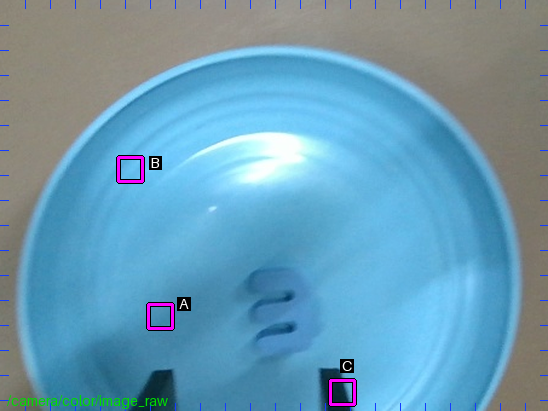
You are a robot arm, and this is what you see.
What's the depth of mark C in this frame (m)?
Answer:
0.138
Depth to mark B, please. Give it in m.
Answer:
0.184
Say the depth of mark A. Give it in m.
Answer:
0.196
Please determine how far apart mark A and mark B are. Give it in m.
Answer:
0.062
